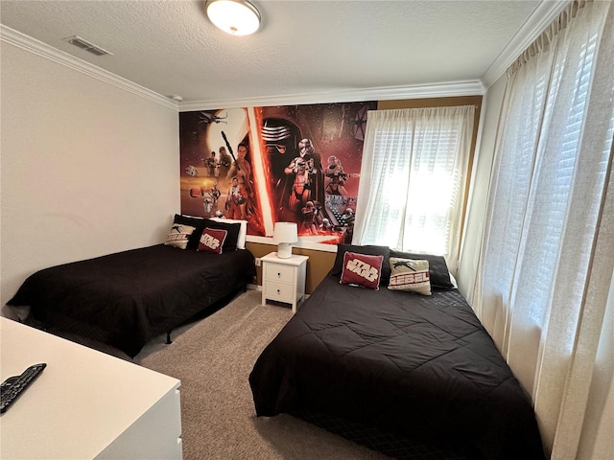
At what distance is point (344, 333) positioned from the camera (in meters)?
1.63

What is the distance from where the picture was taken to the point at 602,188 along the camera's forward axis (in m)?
0.97

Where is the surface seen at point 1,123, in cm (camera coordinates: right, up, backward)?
(-235, 82, -204)

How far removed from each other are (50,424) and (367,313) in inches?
64.6

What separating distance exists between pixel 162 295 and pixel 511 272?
2.48 m

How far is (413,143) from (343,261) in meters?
1.38

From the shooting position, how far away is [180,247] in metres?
3.26

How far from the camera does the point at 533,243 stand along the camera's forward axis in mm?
1358

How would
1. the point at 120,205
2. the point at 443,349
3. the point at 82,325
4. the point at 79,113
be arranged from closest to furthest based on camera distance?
the point at 443,349
the point at 82,325
the point at 79,113
the point at 120,205

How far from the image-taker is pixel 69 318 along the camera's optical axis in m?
2.07

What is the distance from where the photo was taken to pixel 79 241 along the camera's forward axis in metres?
2.60

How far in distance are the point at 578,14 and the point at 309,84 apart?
1.98 metres

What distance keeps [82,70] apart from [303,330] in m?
3.07

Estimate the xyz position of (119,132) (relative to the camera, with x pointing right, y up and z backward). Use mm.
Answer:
(-2033, 1056, -2885)

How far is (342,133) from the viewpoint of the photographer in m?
2.94

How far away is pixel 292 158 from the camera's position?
3.16 metres

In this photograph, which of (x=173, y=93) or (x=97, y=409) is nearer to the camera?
(x=97, y=409)

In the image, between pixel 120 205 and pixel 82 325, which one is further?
pixel 120 205

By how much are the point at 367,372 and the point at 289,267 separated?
1683 millimetres

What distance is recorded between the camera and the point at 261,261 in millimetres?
3299

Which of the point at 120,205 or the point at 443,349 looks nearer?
the point at 443,349

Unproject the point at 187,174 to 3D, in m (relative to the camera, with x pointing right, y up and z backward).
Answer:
(-1.65, 0.76, -3.68)

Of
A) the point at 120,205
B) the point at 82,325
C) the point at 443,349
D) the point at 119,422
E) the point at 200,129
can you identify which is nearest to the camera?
the point at 119,422
